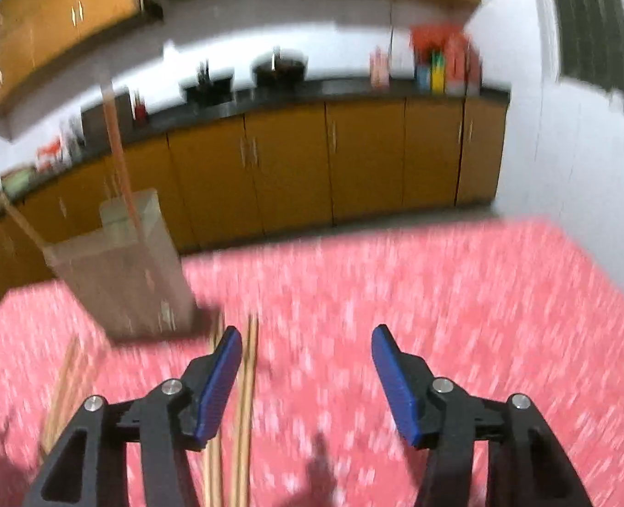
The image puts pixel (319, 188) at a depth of 1.43 m.
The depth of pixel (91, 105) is 1.28 m.
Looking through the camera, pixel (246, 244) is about 1.54 m away.
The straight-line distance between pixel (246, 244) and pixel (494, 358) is 1.44 m.
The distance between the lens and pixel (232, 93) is 1.34 m.
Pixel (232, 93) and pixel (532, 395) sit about 1.67 m from each other.
